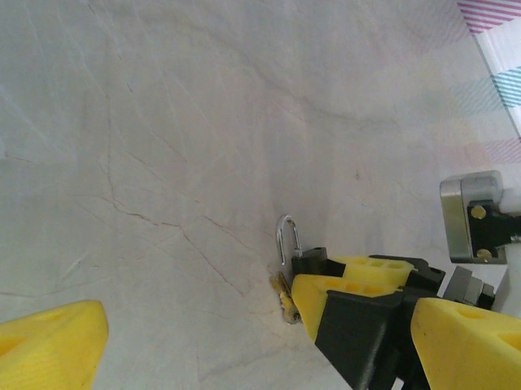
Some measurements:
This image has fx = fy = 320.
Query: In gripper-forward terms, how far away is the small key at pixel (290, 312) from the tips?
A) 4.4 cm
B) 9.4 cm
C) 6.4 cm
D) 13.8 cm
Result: B)
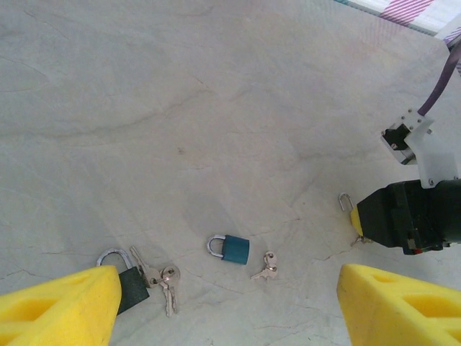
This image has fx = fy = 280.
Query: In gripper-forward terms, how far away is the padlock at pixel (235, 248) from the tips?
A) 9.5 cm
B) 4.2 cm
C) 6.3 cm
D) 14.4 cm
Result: D)
